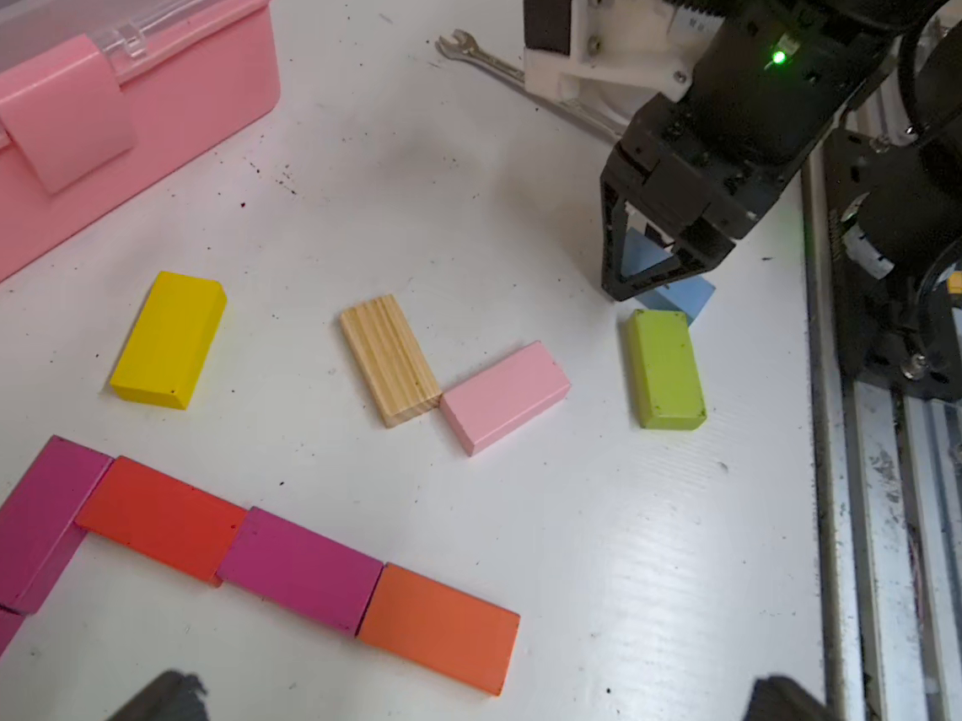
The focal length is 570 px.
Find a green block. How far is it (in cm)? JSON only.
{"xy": [669, 403], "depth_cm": 28.1}
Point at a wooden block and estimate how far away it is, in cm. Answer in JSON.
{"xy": [377, 330], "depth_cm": 27.7}
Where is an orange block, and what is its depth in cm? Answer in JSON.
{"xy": [433, 625], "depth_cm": 22.4}
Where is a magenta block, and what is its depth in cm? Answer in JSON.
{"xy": [298, 568], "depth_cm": 22.7}
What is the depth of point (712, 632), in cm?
25.1
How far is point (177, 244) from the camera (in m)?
0.30
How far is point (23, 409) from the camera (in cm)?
25.3
